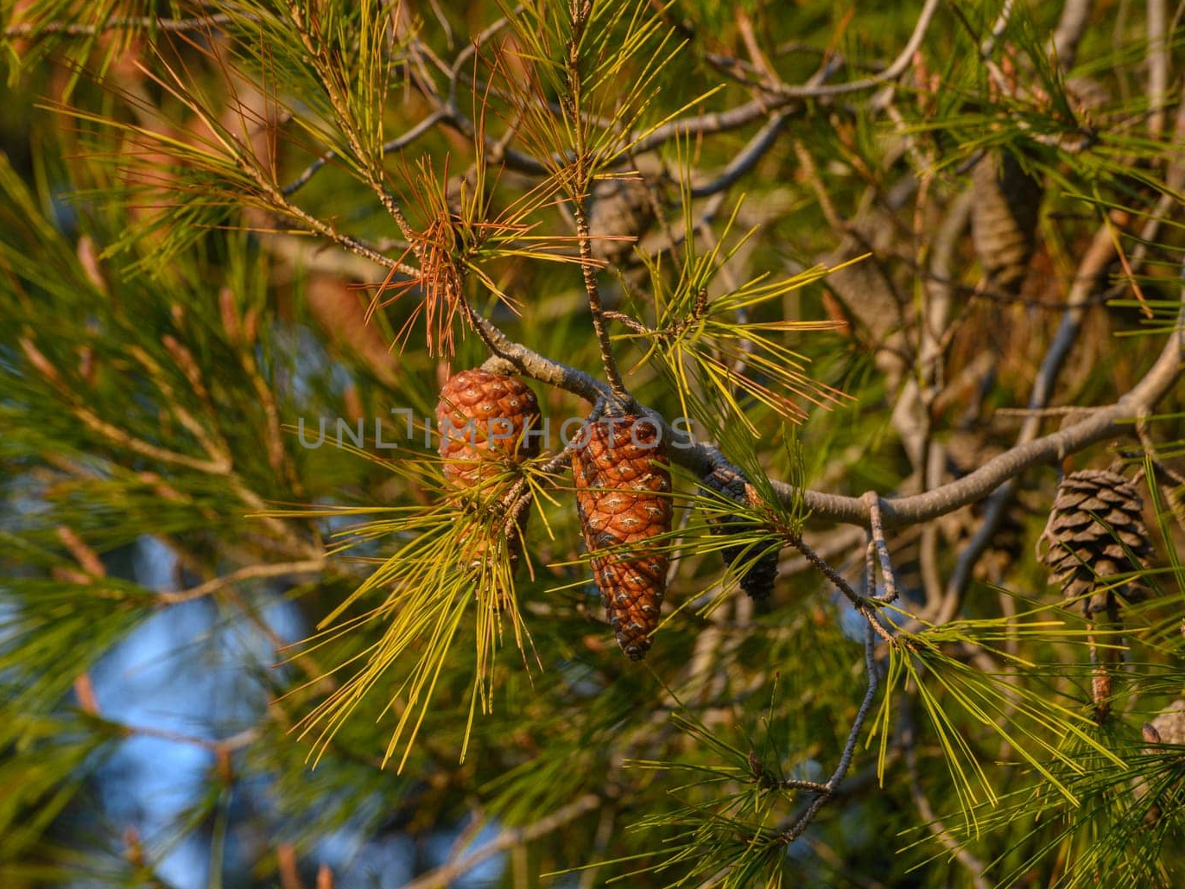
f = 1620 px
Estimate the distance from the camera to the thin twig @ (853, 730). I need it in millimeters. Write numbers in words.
Five hundred thirty-two millimetres.
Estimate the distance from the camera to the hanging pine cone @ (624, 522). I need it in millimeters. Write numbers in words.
Five hundred fifty-six millimetres.
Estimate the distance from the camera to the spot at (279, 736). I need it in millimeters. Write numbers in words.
Eight hundred eighty-eight millimetres.
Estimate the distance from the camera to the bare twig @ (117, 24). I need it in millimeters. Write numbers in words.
Six hundred ninety-six millimetres.
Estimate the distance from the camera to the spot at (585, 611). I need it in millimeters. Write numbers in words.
Seven hundred forty-five millimetres.
